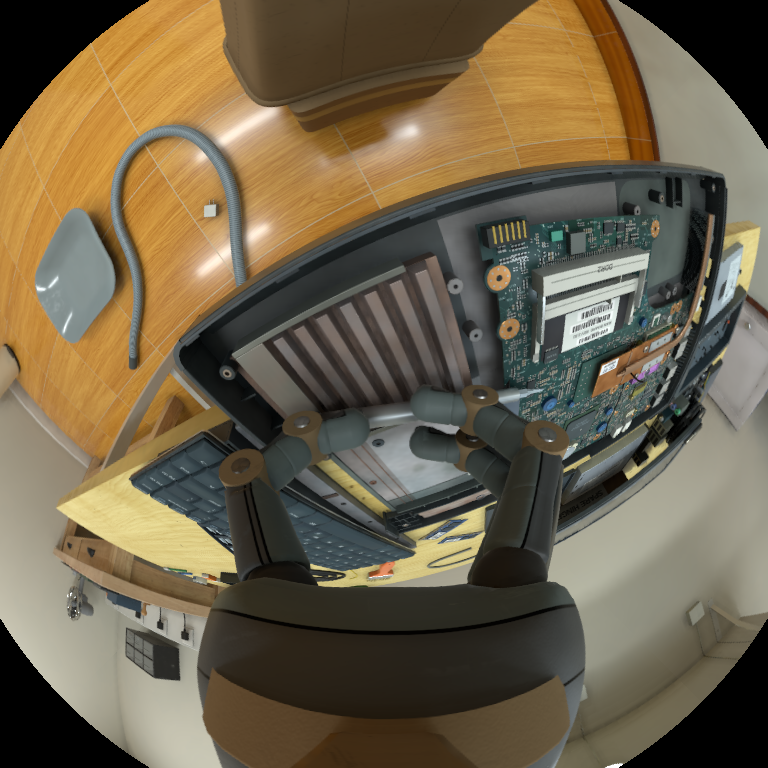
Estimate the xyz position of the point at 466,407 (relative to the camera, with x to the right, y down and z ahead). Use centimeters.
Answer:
(2.8, 0.8, 8.8)

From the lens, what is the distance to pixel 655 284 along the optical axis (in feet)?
0.342

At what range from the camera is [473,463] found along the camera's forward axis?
3.63 inches

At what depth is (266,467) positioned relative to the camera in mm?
79

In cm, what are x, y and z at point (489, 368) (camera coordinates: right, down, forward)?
(5.3, -0.8, 12.9)

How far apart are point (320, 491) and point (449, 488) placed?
107mm

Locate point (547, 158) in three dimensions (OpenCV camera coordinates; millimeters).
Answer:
(558, -770, 575)

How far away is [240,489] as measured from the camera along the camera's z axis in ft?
0.223

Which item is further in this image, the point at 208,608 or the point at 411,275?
the point at 208,608

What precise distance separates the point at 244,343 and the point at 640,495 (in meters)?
1.080

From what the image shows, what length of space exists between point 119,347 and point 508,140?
1.671m

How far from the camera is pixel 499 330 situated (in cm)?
10.4

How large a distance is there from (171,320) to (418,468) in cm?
104.7

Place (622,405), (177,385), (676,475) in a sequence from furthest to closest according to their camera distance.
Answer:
(177,385), (676,475), (622,405)

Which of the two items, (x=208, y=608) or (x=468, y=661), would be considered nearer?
(x=468, y=661)

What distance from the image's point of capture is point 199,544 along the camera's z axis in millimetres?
276

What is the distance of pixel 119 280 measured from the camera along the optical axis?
0.606m

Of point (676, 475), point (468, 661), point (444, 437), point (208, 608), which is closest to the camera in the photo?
point (468, 661)

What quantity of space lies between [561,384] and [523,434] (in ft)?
0.292

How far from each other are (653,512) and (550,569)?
0.408 meters

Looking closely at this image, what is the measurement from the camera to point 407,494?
20.7cm

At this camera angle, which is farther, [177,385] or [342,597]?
[177,385]

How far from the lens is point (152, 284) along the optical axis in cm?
66.5
